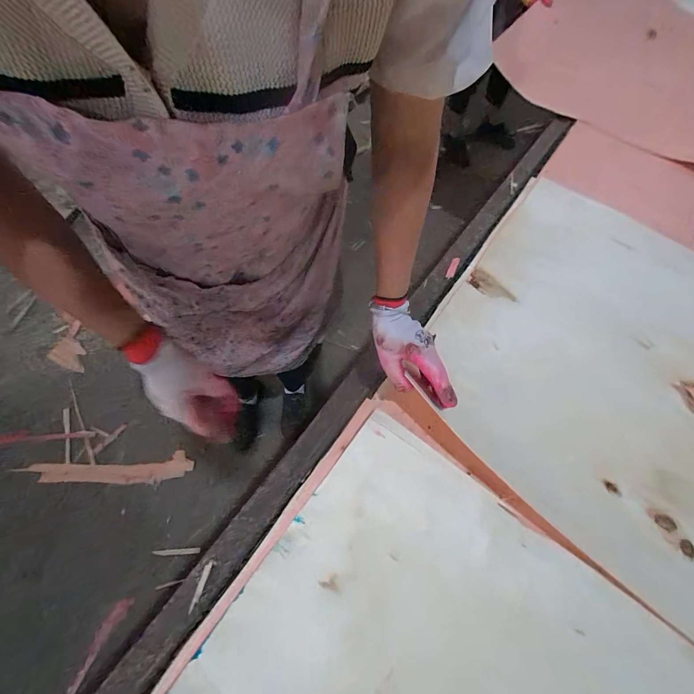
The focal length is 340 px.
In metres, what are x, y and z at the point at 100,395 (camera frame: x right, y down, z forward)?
(-0.991, 0.196, 1.358)

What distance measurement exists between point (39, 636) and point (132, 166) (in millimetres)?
1509

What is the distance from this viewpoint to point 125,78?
0.613ft

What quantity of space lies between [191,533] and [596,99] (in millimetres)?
2532

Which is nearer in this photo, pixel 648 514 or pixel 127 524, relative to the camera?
pixel 648 514

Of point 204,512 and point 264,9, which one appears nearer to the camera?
point 264,9

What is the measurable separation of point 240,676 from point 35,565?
108.5 centimetres

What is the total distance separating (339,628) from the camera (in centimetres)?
46.7

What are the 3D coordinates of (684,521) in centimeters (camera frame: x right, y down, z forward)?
(57.5, 29.8, 57.5)

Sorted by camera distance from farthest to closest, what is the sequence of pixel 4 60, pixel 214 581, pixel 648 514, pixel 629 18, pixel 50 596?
pixel 629 18 > pixel 50 596 > pixel 648 514 > pixel 214 581 > pixel 4 60

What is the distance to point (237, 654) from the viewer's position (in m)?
0.449

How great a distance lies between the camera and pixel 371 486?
548 millimetres

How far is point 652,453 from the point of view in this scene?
636mm

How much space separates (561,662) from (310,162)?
685mm

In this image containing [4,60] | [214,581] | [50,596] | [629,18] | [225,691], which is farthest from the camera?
[629,18]

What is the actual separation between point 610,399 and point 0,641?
5.547 ft

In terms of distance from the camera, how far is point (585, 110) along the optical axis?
1.631 m

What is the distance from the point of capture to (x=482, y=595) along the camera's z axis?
485mm

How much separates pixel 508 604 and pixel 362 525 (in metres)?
0.230

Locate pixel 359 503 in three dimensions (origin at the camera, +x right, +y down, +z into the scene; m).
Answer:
(0.019, 0.249, 0.538)

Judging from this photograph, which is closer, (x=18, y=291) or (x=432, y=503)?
(x=432, y=503)

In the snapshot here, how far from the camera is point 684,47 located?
1.489 meters

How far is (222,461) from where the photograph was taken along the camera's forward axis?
1277 mm
